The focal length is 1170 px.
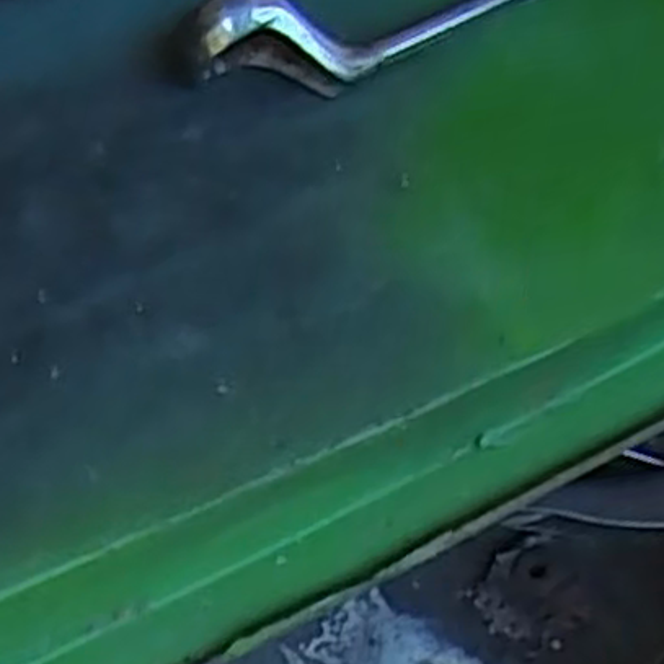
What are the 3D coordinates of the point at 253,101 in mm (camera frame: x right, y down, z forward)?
(-19, -57, 291)

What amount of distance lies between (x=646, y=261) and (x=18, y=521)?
14.9 centimetres

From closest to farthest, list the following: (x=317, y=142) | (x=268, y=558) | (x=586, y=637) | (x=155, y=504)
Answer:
(x=155, y=504)
(x=268, y=558)
(x=317, y=142)
(x=586, y=637)

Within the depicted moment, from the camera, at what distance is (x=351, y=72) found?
0.942 ft

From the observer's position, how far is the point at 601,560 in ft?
1.221

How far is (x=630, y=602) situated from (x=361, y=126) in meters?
0.178

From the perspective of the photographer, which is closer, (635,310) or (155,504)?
(155,504)

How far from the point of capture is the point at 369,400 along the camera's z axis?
0.242 meters

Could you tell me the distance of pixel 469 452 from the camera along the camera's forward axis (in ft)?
0.872

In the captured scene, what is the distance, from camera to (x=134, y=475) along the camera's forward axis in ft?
0.758

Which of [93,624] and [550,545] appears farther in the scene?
[550,545]

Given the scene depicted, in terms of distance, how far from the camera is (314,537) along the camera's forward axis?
10.03 inches

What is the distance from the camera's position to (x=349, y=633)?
368mm

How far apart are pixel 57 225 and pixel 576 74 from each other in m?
0.138

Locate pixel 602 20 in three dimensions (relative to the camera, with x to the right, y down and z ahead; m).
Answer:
(0.072, -0.083, 0.315)

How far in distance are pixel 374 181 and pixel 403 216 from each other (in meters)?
0.012

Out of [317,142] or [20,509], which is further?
[317,142]

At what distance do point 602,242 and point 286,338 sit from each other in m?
0.077

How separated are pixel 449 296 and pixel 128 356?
0.072 meters

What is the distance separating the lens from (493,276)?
263 mm

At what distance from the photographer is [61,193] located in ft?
0.884

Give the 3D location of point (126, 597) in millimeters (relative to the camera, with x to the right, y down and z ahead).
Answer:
(-42, 54, 237)

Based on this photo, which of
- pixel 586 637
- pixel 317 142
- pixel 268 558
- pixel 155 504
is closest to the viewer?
pixel 155 504
